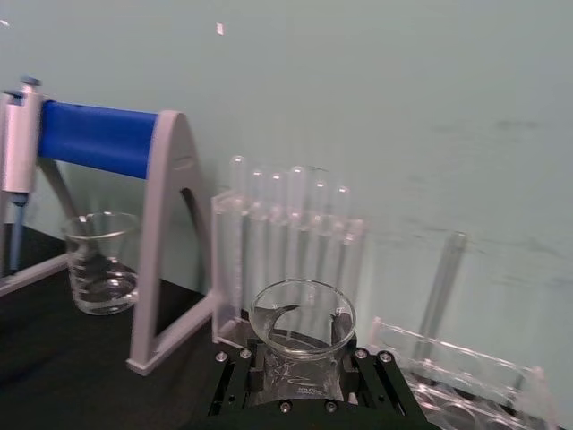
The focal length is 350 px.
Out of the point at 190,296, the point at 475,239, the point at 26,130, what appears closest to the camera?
the point at 475,239

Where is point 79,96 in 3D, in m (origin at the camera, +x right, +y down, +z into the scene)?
(-0.309, -0.179, 0.526)

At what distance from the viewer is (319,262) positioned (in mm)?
414

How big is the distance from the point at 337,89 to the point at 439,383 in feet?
1.04

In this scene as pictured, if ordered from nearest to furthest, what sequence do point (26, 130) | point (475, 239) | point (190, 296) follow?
point (475, 239)
point (26, 130)
point (190, 296)

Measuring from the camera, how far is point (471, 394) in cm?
35.1

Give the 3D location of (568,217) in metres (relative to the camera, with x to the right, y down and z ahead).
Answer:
(0.236, 0.002, 0.290)

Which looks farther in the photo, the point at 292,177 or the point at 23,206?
the point at 23,206

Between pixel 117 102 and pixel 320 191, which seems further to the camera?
pixel 117 102

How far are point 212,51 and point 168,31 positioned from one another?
69mm

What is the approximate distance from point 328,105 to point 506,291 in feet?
0.81

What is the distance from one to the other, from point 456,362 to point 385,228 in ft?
0.51

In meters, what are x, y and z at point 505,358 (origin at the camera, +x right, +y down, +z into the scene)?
(0.221, 0.144, 0.349)

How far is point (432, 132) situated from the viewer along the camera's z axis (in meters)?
0.32

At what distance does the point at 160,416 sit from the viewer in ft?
1.09

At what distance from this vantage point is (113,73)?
481 mm

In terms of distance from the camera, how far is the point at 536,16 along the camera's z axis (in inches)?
10.25

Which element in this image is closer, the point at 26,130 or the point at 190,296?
the point at 26,130

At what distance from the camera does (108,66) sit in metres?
0.48

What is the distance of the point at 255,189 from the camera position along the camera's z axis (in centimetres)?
36.4

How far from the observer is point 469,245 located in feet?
1.09

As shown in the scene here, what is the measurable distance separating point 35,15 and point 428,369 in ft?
2.33

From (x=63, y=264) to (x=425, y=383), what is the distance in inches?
21.56
